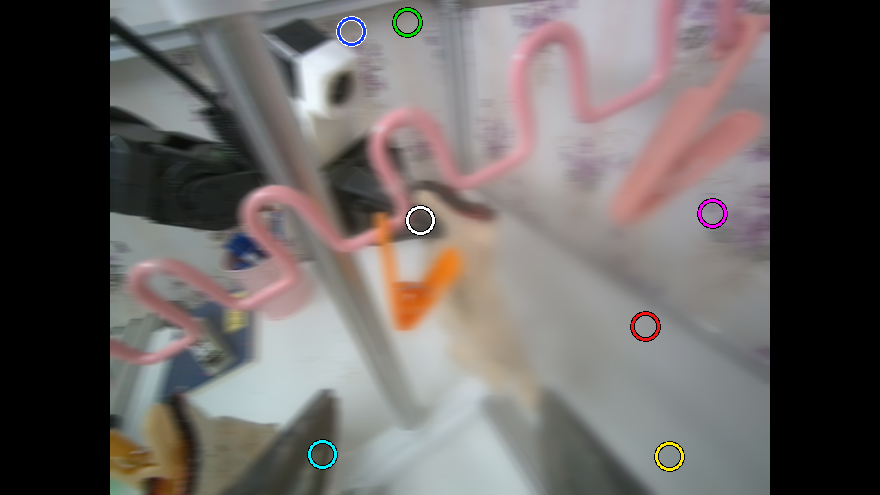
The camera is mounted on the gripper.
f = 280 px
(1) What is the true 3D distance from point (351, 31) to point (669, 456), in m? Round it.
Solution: ~0.72 m
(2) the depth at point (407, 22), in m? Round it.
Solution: ~0.54 m
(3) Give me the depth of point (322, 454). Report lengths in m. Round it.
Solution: ~0.08 m
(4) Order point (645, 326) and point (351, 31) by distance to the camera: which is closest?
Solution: point (645, 326)
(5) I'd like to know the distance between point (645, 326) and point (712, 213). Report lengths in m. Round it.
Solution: ~0.16 m
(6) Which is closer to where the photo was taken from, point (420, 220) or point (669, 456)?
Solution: point (420, 220)
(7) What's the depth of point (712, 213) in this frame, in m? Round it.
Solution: ~0.37 m
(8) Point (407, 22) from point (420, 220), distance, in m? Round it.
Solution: ~0.52 m
